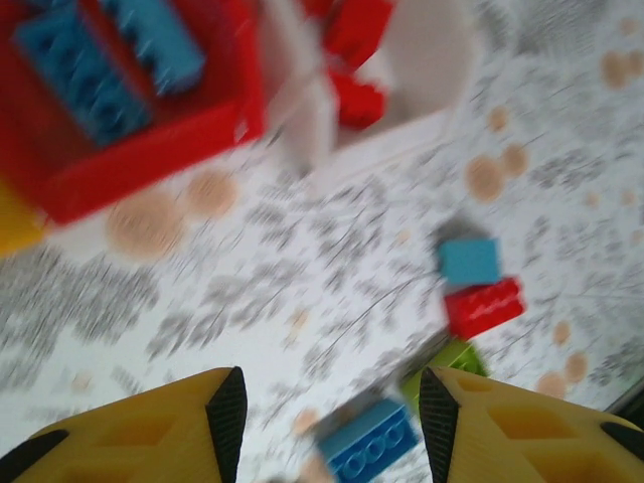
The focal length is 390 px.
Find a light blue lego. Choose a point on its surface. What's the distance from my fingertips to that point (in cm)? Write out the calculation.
Where the fingertips would meet: at (332, 385), depth ≈ 9.4 cm
Light blue lego: at (151, 25), depth ≈ 19.9 cm
Ahead = object depth − fingertip depth = 19.9 − 9.4 = 10.5 cm
Right of the fingertips ≈ -9.1 cm
Down from the fingertips ≈ -14.6 cm
Straight-line distance = √(ahead² + right² + down²) = √(10.5² + (-9.1)² + (-14.6)²) = 20.2 cm
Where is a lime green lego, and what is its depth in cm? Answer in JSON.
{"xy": [459, 354], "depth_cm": 28.4}
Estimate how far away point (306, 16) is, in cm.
26.3
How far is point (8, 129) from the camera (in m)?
0.170
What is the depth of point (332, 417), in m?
0.268
